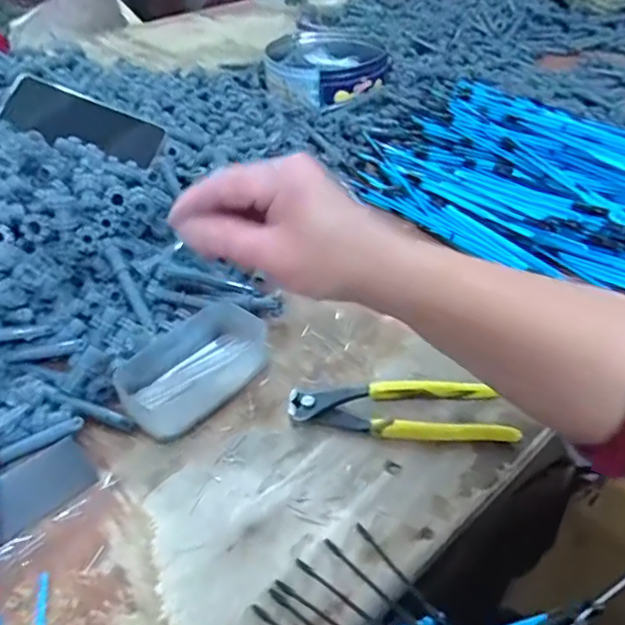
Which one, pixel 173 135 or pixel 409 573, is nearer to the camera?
pixel 409 573

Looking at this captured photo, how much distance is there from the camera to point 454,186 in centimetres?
61.7

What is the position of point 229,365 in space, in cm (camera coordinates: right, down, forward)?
(-6.7, 4.2, 45.9)

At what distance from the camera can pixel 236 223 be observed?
289 mm

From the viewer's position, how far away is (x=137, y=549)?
1.167 ft

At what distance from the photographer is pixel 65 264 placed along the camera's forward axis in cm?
51.4

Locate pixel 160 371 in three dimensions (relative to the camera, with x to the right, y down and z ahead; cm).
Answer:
(-12.4, 4.8, 46.1)

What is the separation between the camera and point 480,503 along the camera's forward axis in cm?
37.5

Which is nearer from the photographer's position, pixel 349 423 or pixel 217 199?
pixel 217 199

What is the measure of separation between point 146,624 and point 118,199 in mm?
364

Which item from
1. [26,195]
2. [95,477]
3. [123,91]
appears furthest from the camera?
[123,91]

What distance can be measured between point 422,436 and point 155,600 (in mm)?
203

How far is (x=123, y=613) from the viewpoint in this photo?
0.328 metres

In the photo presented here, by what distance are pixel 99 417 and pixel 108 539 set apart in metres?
0.099

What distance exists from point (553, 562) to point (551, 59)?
867mm

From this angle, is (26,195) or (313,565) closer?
(313,565)

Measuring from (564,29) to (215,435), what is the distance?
115.0 centimetres

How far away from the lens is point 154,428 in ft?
1.359

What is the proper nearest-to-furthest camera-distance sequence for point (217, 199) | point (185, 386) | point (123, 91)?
point (217, 199), point (185, 386), point (123, 91)

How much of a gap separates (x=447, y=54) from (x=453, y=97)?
0.366 m

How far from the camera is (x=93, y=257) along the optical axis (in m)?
0.513

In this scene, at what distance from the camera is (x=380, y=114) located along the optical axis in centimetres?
80.5

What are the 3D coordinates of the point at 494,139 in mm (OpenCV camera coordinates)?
(202, -193, 633)
